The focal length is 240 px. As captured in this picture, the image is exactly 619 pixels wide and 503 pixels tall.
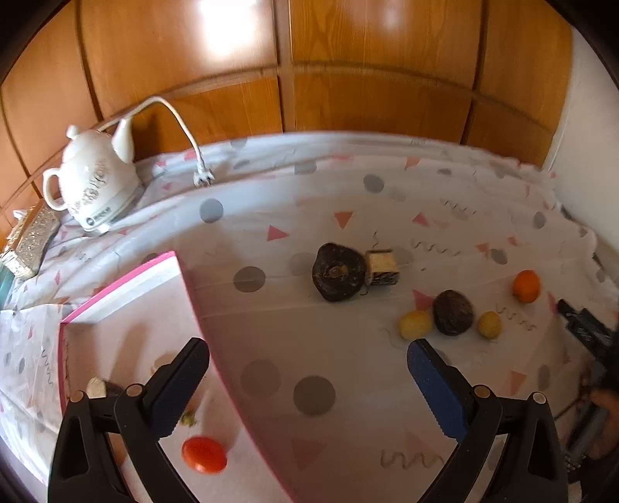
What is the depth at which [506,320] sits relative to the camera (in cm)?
18.5

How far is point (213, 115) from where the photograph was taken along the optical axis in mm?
333

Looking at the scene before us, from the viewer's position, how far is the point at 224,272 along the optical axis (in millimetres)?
225

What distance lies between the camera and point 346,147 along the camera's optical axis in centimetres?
35.4

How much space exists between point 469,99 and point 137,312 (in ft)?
2.162

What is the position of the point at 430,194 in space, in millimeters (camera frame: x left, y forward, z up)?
(-183, 310, 112)

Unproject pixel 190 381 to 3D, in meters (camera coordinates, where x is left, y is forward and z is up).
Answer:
(0.049, 0.082, -0.046)

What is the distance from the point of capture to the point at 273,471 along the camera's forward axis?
0.118 m

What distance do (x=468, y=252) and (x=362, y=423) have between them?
229 millimetres

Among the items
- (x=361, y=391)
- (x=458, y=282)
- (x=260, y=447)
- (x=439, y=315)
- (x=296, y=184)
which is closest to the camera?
(x=260, y=447)

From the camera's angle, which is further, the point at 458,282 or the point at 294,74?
the point at 294,74

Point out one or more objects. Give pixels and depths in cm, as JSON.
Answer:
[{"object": "pale cut block", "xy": [382, 268], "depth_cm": 19.8}, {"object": "red fruit", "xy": [204, 455], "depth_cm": 10.5}]

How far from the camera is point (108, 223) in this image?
0.291 metres

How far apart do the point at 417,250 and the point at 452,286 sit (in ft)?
0.187

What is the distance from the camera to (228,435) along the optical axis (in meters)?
0.134

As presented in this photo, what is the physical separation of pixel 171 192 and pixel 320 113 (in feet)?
0.952

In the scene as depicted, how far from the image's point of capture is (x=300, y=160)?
1.132 ft

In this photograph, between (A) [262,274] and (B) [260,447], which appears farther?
(A) [262,274]
